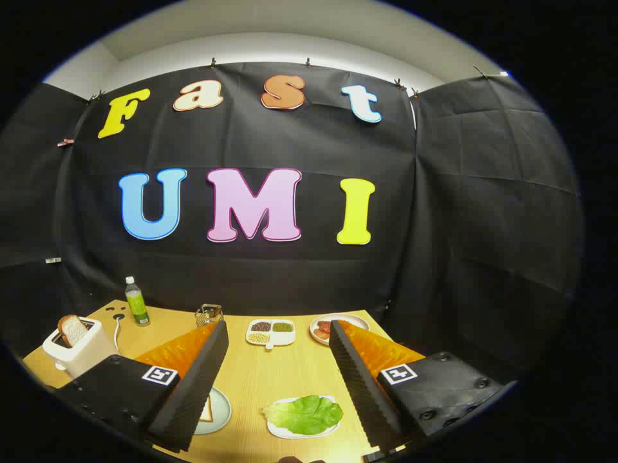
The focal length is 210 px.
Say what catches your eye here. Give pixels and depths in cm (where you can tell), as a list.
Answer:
- small wire basket [209,314]
- green bottle [136,302]: 50.2 cm
- white tray [284,431]
- leafy greens [304,413]
- wooden table [277,379]: 38.7 cm
- pale round plate [221,411]

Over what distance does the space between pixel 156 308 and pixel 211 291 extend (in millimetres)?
292

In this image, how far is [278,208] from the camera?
77.7 centimetres

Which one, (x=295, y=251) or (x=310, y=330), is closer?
(x=310, y=330)

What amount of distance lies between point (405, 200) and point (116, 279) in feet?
4.654

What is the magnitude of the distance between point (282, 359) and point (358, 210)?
678 millimetres

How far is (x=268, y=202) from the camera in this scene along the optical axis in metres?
0.768

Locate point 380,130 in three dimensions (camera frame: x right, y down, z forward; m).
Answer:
(0.353, -0.547, 0.853)

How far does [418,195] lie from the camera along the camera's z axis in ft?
2.898

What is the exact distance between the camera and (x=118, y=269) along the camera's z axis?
65.3 centimetres

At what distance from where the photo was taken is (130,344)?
1.249 ft

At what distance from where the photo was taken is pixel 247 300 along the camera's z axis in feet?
2.559

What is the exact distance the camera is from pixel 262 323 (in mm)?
659

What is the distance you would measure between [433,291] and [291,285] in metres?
0.642

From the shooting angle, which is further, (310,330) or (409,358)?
(310,330)

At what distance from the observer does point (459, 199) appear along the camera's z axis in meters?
0.728

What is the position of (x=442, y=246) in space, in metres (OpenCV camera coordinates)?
(0.595, 0.068, 0.800)
